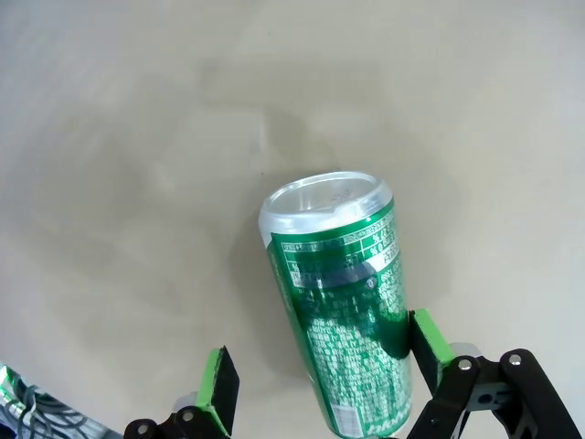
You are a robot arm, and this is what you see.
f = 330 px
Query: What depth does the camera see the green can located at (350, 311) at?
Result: 11.5 centimetres
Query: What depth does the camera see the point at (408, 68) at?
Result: 13.4 centimetres
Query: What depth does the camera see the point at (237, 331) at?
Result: 17.8 centimetres
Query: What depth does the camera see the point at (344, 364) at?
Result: 12.3 centimetres
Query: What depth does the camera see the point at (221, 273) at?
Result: 16.4 centimetres
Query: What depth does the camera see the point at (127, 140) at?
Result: 13.7 centimetres
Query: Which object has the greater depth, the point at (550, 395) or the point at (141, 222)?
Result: the point at (141, 222)
